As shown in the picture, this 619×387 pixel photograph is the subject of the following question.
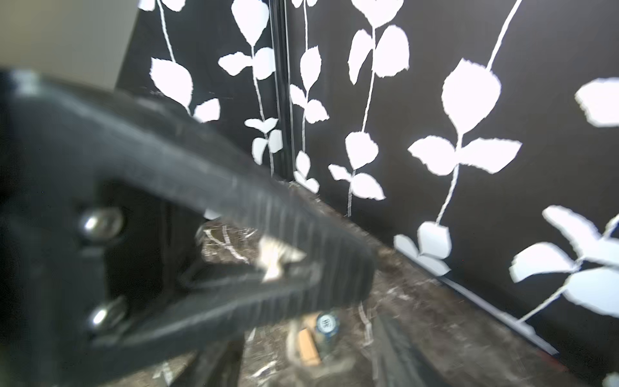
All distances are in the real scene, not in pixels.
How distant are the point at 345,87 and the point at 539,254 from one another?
484 mm

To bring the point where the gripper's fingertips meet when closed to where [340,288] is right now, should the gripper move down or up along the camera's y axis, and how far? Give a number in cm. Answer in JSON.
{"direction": "up", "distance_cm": 2.9}

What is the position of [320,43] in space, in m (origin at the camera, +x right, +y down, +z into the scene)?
(0.035, -0.359, 0.534)

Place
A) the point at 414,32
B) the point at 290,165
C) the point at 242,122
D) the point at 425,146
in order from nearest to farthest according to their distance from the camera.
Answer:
the point at 414,32 < the point at 425,146 < the point at 242,122 < the point at 290,165

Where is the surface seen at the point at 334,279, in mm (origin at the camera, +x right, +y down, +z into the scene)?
(7, 19, 55)

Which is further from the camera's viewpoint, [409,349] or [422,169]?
[422,169]

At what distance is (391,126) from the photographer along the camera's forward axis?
48.2 cm

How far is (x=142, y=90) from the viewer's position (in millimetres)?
483

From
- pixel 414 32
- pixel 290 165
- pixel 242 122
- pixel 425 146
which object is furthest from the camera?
pixel 290 165

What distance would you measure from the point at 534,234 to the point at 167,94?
785 mm

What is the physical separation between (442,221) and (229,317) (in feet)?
1.734

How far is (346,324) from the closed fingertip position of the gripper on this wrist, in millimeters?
387

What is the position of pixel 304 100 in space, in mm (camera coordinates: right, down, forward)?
(-7, -277, 655)

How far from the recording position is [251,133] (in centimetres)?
69.7

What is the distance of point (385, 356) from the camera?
0.242 feet

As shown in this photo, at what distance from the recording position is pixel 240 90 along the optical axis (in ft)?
2.032

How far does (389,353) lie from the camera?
0.071 metres

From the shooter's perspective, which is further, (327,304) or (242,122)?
(242,122)

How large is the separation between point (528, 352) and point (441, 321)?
14.0 cm

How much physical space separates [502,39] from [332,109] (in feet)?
1.153

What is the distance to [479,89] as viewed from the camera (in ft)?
1.128

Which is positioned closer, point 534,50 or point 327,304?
point 327,304

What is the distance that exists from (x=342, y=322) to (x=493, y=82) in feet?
1.509

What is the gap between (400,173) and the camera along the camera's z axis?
1.673 ft

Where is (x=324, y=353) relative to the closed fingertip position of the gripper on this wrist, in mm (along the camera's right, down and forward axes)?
(31, 207, 292)

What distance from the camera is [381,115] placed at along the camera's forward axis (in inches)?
19.19

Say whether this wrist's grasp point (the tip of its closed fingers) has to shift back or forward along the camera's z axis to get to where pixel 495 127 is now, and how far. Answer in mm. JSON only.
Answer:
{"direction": "forward", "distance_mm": 253}
